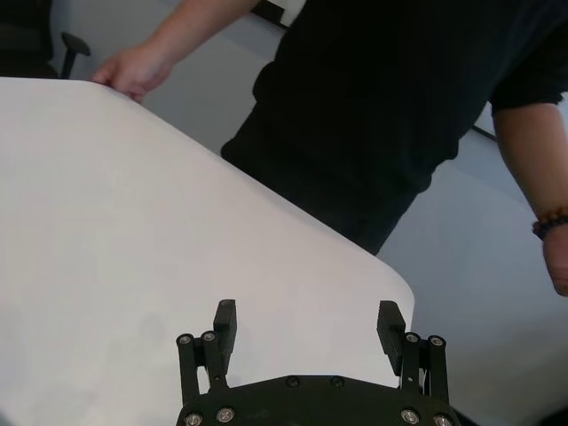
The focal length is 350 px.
Estimate the distance from the camera to the office chair seen at 75,45.
Estimated at 4.6 feet.

Estimate the distance from the camera to the spot at pixel 249,73.
Estimated at 4.4 feet.

Estimate the distance from the camera to the spot at pixel 241,232.
Estimated at 1.3 feet.

Estimate the distance from the camera to the spot at pixel 47,327.
Estimated at 0.7 feet.

Estimate the distance from the camera to the spot at pixel 527,355.
Estimated at 4.2 feet.

